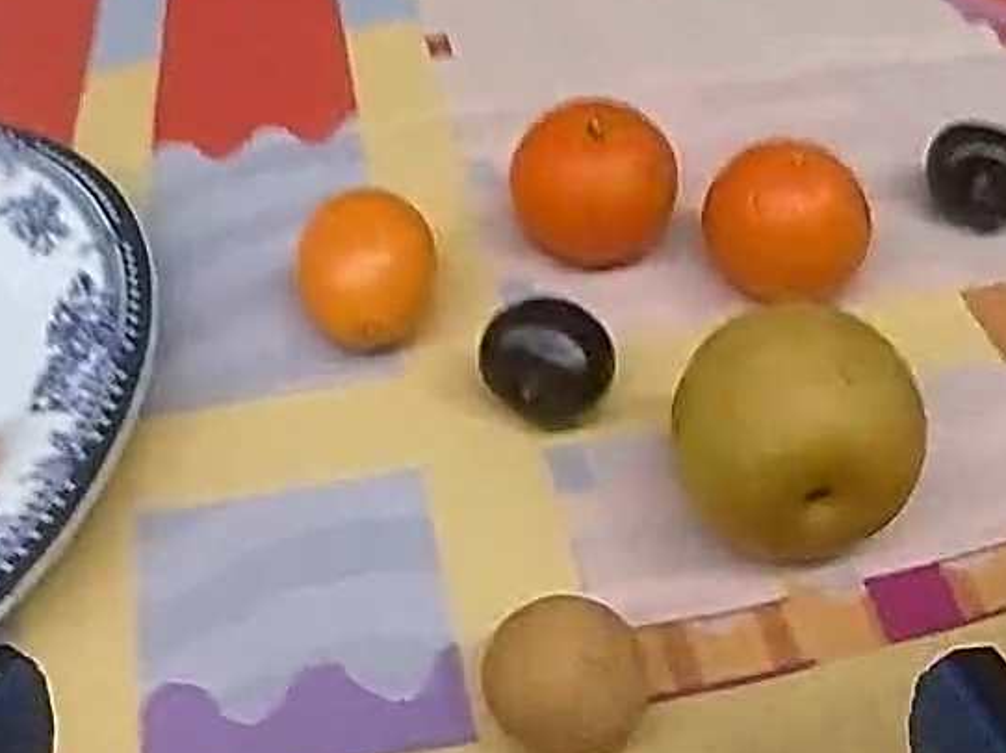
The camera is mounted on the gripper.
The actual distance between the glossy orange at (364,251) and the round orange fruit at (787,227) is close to 9 cm.
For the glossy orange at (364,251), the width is 3 cm.
